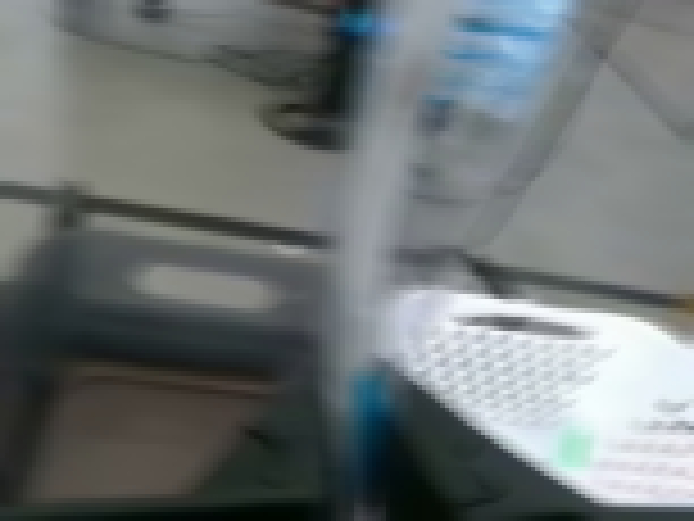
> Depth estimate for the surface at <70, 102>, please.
Approximately 197.7 centimeters
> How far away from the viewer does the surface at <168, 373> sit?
Approximately 27.8 centimeters
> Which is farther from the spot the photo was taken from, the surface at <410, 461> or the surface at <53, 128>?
The surface at <53, 128>
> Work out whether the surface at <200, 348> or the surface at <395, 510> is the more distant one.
The surface at <200, 348>
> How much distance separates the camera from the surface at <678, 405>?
Approximately 27.4 centimeters
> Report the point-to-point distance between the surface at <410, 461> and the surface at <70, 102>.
Approximately 219.7 centimeters
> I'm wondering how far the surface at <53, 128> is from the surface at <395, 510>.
Approximately 204.9 centimeters
